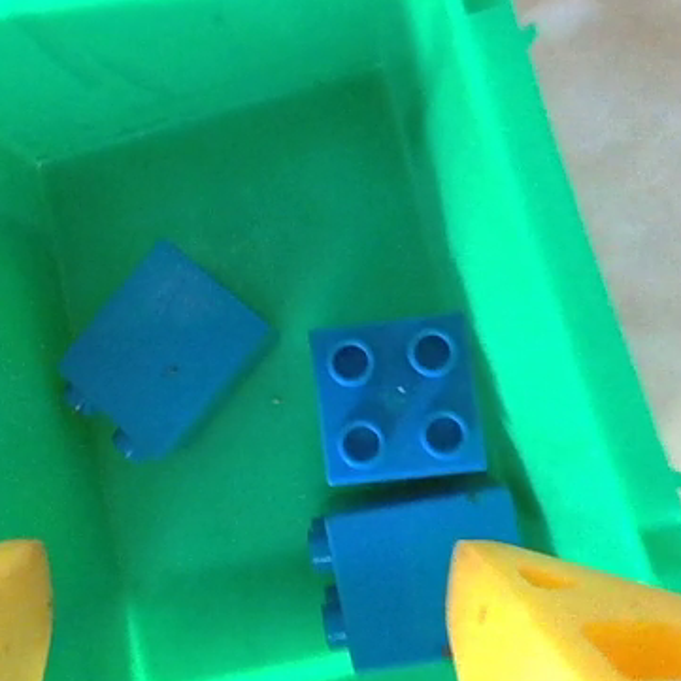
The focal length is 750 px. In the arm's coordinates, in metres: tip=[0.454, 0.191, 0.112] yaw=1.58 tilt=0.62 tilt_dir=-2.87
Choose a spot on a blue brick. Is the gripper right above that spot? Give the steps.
Blue brick: pixel (385, 553)
Spot straight below the gripper: (317, 491)
Offset right in the picture: about 0.016 m
Offset up in the picture: about -0.009 m
Picture right, in the arm's axes = (cos(yaw), sin(yaw)) = (cos(1.58), sin(1.58)) = (-0.009, 1.000)
Picture up, in the arm's axes = (-sin(yaw), cos(yaw)) = (-1.000, -0.009)
Move = offset right * picture right + offset up * picture up = 0.016 * (-0.009, 1.000) + (-0.009) * (-1.000, -0.009) = (0.009, 0.016) m
New position = tip + move = (0.454, 0.191) + (0.009, 0.016) = (0.463, 0.207) m
Distance to move = sqrt(0.009^2 + 0.016^2) = 0.018 m
Lined up (within 0.02 m)? 0.018 < 0.02, so yes
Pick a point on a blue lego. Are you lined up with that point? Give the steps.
Blue lego: pixel (166, 346)
Spot straight below the gripper: (317, 491)
Offset right in the picture: about -0.030 m
Offset up in the picture: about 0.034 m
Picture right, in the arm's axes = (cos(yaw), sin(yaw)) = (cos(1.58), sin(1.58)) = (-0.009, 1.000)
Picture up, in the arm's axes = (-sin(yaw), cos(yaw)) = (-1.000, -0.009)
Move = offset right * picture right + offset up * picture up = -0.030 * (-0.009, 1.000) + 0.034 * (-1.000, -0.009) = (-0.034, -0.030) m
New position = tip + move = (0.454, 0.191) + (-0.034, -0.030) = (0.420, 0.161) m
Distance to move = sqrt((-0.034)^2 + (-0.030)^2) = 0.045 m
Lined up (within 0.02 m)? 0.045 >= 0.02, so no
